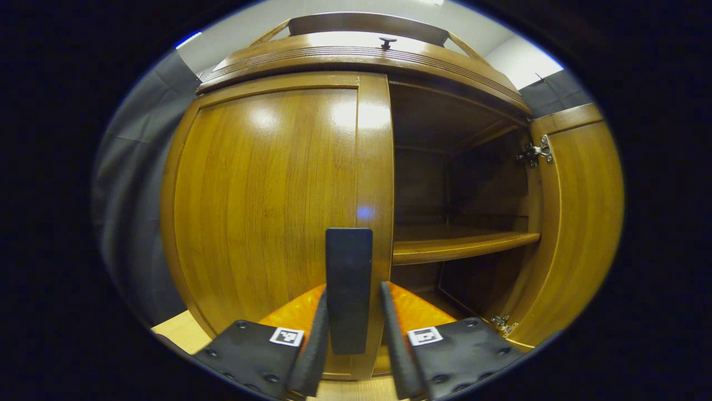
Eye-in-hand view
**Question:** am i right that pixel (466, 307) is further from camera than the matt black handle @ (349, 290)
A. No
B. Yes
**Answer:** B

